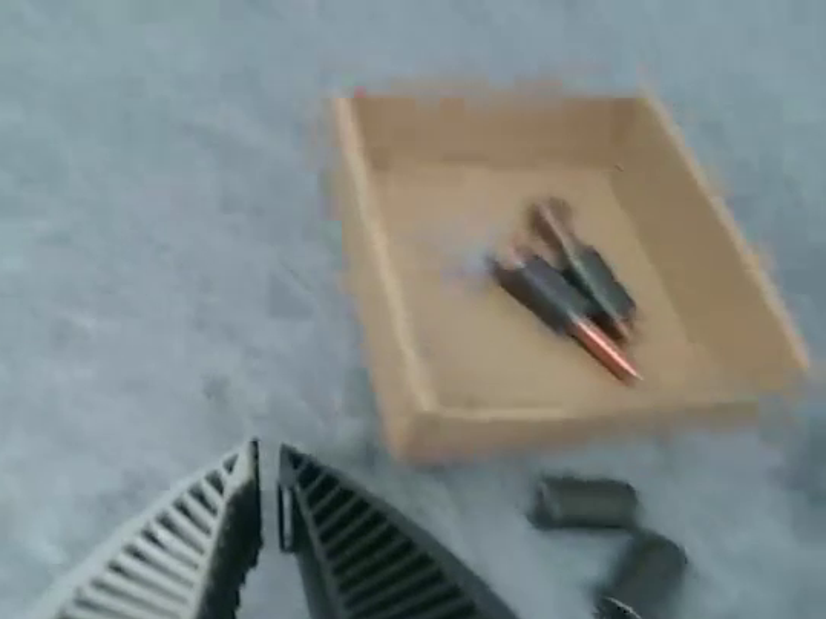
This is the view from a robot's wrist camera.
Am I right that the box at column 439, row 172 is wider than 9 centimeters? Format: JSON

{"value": true}

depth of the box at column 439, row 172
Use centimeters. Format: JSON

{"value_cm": 29.4}

